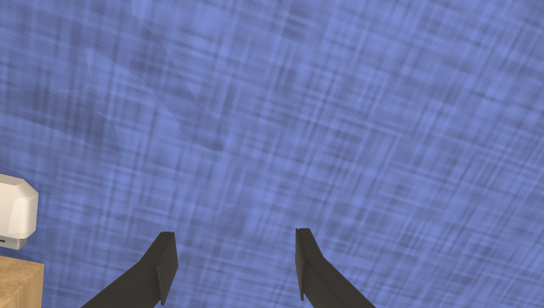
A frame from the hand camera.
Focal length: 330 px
Tell me how far into the scene the point at (x=63, y=246) sits, measured from the camera.
[1] 36.0 cm
[2] 24.5 cm
[3] 16.6 cm
[4] 11.3 cm
[3] 16.6 cm
What's the depth of the point at (x=245, y=0) in this frame?
[1] 24.2 cm
[2] 13.3 cm
[3] 80.1 cm
[4] 44.0 cm
[2] 13.3 cm
Estimate the camera's range to the point at (x=465, y=247).
[1] 17.8 cm
[2] 11.2 cm
[1] 17.8 cm
